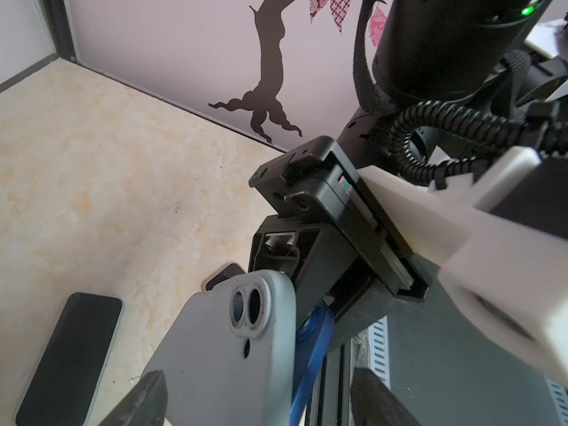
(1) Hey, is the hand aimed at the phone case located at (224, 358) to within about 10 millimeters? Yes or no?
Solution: no
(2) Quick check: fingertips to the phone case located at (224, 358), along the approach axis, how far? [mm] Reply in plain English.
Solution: Something like 27 millimeters.
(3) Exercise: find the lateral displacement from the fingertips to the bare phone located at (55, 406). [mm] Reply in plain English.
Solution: 227 millimeters to the left, more or less.
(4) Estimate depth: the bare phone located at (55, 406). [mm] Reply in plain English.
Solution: 315 millimeters or so.
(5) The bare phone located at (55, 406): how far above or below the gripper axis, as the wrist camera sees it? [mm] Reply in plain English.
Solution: Offset is 222 millimeters down.
